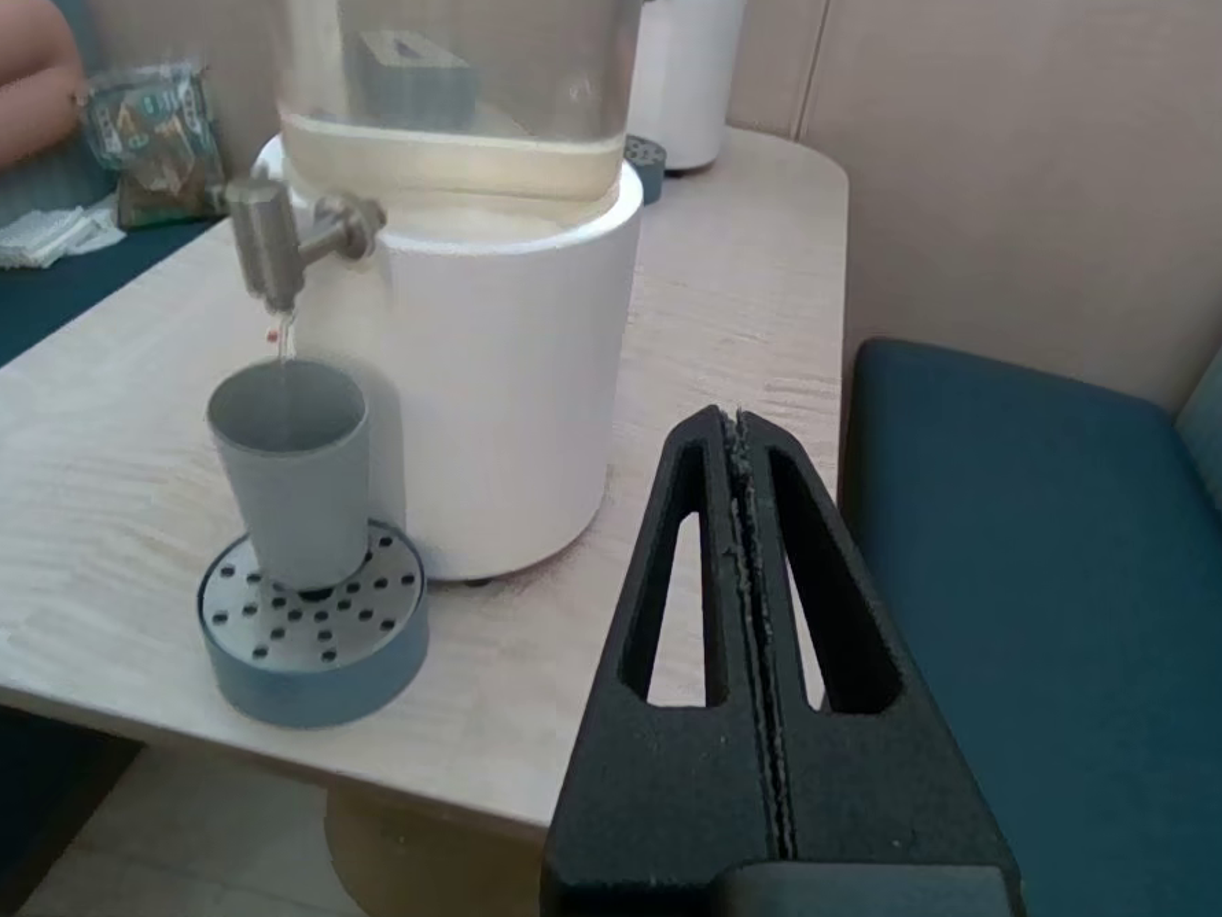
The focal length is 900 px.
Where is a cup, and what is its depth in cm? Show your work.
Pixel: (287, 412)
Edges: (269, 361), (344, 579)
Size in pixels = sqrt((344 - 269)^2 + (579 - 361)^2) = 231 px
Physical size ≈ 12.5 cm
Distance = focal length * physical size / size in pixels = 900 * 12.5 / 231 = 48.7 cm
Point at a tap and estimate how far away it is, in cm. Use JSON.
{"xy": [275, 251], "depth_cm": 39.4}
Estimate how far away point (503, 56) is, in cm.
39.2
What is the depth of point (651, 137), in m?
1.17
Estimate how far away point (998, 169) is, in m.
1.33
